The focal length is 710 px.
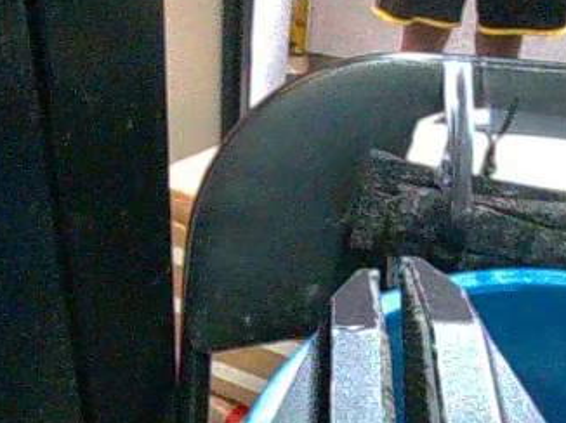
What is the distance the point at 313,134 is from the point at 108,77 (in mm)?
161

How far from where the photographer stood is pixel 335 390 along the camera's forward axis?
0.081 metres

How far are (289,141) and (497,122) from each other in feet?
0.408

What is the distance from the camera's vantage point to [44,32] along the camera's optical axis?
24.8 cm

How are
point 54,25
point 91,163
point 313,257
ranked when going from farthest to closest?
point 313,257 > point 91,163 > point 54,25

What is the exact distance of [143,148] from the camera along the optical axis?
34.4 cm

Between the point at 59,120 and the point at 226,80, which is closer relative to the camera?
the point at 59,120

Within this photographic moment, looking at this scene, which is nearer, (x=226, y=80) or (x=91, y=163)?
(x=91, y=163)

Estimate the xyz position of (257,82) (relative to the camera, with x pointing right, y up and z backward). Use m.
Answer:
(-0.040, 0.201, -1.094)

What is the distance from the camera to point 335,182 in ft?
1.409

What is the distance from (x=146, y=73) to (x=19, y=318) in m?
0.136

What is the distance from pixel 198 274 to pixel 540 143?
221mm

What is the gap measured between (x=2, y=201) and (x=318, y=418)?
17.2 cm

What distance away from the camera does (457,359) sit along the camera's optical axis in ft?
0.267

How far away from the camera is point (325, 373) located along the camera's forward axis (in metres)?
0.087

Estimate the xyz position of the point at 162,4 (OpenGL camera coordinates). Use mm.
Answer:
(-56, 97, -328)

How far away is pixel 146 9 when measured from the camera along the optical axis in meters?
0.316

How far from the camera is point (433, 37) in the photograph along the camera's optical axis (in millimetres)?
1262

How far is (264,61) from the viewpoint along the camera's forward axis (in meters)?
1.107

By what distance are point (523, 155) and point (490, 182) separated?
0.094 ft

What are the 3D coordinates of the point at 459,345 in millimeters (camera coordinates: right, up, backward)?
(21, -16, -83)

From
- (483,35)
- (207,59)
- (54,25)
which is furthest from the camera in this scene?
(483,35)

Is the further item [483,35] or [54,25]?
[483,35]
